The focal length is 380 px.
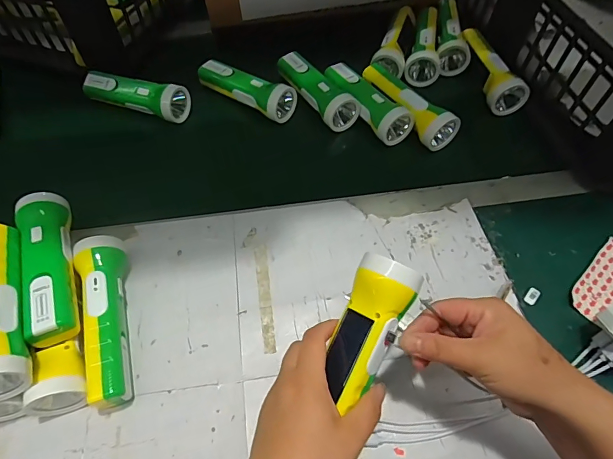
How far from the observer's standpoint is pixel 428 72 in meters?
0.603

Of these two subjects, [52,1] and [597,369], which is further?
[52,1]

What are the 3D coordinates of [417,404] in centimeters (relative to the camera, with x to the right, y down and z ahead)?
(10.4, 16.6, 36.7)

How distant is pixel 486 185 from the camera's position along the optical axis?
0.507m

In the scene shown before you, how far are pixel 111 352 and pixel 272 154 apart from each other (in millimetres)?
344

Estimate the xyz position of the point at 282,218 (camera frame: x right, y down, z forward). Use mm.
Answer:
(-30, -13, 473)

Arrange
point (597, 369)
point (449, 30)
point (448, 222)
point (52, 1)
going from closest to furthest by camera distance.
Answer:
1. point (597, 369)
2. point (448, 222)
3. point (52, 1)
4. point (449, 30)

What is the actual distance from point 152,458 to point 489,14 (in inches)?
30.21

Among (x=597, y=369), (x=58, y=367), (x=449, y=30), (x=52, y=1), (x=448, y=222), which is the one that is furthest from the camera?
(x=449, y=30)

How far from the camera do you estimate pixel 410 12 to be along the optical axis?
682 mm

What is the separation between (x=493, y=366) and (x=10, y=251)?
1.423ft

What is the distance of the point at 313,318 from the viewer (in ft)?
1.340

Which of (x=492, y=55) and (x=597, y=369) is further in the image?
(x=492, y=55)

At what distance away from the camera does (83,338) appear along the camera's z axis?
14.04 inches

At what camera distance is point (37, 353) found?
1.122 feet

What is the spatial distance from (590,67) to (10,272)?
67.5 centimetres

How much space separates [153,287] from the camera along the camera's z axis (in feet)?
1.395

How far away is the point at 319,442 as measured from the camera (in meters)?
0.260

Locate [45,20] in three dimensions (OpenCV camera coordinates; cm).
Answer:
(-38.9, -31.1, 55.6)

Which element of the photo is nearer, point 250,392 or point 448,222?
point 250,392

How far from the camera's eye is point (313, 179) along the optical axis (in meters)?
0.567

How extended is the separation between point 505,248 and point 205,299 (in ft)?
1.145

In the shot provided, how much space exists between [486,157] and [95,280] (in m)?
0.601
